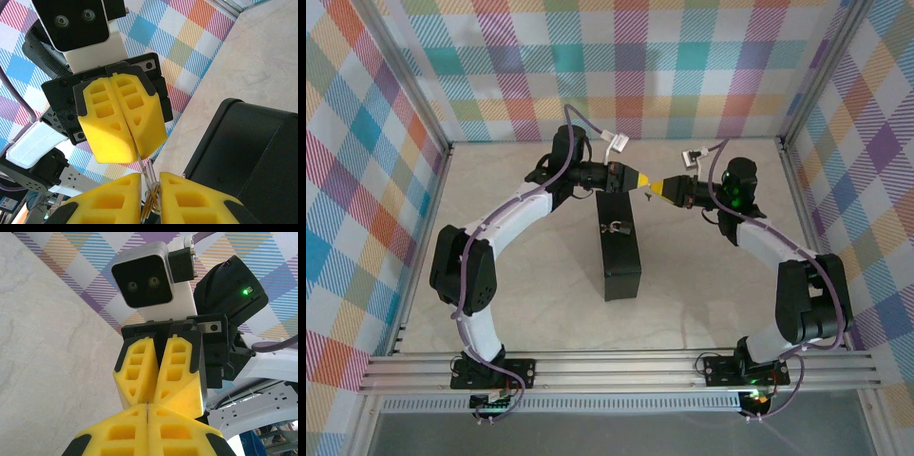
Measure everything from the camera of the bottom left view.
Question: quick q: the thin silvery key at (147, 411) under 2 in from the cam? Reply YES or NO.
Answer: NO.

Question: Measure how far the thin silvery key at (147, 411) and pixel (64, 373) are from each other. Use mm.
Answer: Roughly 362 mm.

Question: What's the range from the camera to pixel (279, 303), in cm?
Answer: Around 58.7 cm.

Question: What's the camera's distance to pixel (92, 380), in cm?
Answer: 44.0 cm, roughly.

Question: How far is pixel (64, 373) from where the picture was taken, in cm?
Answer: About 39.4 cm from the camera.

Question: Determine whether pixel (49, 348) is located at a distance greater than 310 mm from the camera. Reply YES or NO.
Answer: YES.

